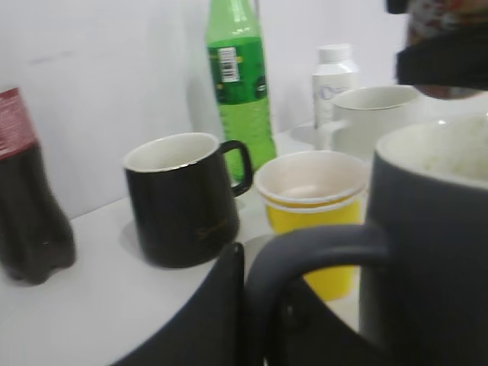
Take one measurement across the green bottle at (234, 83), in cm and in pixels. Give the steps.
True size ≈ 5.5 cm
Edges: (214, 86), (265, 80)
Size in pixels = √((265 − 214)² + (86 − 80)²) = 51 px
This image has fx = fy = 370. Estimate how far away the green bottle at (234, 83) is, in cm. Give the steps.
Depth = focal length × true size ÷ size in pixels = 370 × 5.5 ÷ 51 = 39.9 cm
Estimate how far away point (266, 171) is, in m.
0.251
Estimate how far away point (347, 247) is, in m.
0.079
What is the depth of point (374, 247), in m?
0.079
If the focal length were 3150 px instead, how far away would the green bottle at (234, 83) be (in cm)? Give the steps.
Depth = focal length × true size ÷ size in pixels = 3150 × 5.5 ÷ 51 = 339.7 cm
